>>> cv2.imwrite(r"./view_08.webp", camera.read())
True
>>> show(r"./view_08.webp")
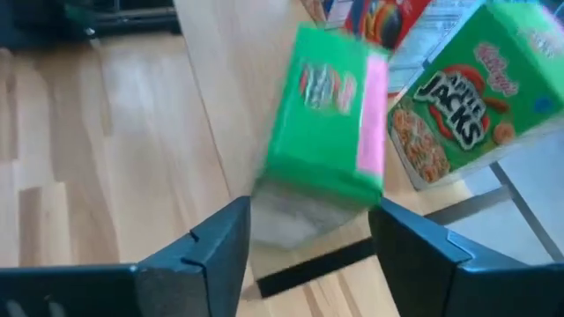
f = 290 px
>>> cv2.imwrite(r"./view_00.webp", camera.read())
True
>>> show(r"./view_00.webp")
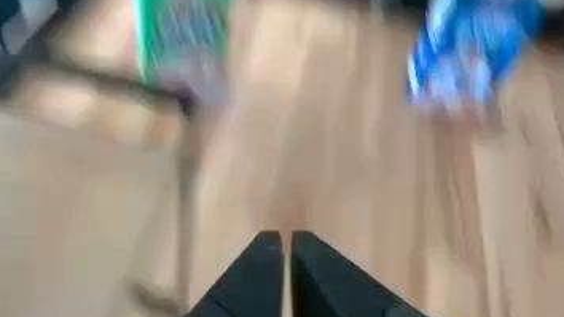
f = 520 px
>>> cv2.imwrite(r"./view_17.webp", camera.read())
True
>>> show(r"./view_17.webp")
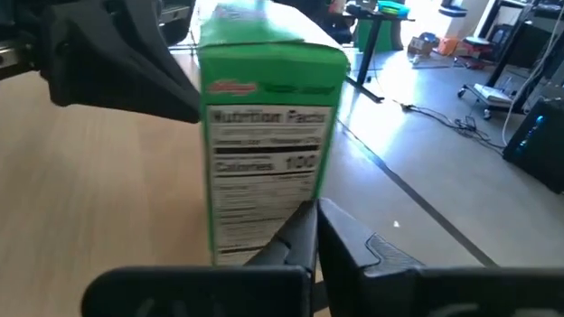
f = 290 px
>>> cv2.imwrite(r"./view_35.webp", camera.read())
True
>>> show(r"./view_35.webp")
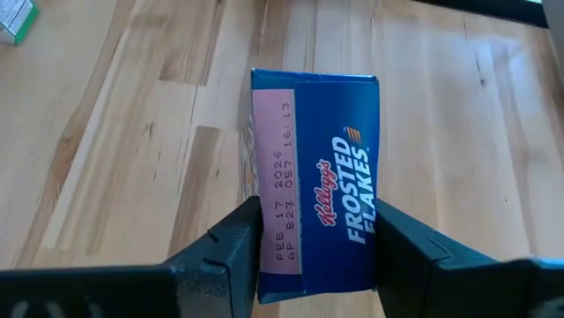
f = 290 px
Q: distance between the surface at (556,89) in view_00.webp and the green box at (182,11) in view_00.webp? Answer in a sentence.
The Euclidean distance from the surface at (556,89) in view_00.webp to the green box at (182,11) in view_00.webp measures 0.411 metres.
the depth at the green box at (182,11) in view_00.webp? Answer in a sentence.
The green box at (182,11) in view_00.webp sits 0.401 metres from the camera.
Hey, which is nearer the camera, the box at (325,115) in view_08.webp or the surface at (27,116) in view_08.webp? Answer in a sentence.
Comparing how far the box at (325,115) in view_08.webp and the surface at (27,116) in view_08.webp are from the camera, the nearer is the box at (325,115) in view_08.webp.
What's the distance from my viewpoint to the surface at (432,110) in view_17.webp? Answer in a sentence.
The range from the camera to the surface at (432,110) in view_17.webp is 2.837 metres.
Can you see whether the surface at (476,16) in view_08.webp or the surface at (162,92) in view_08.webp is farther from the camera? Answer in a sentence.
Between the surface at (476,16) in view_08.webp and the surface at (162,92) in view_08.webp, the object deeper in the scene is the surface at (162,92) in view_08.webp.
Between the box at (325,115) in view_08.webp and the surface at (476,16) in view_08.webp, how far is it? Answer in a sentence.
The real-world distance between the surface at (476,16) in view_08.webp and the box at (325,115) in view_08.webp is approximately 0.129 metres.
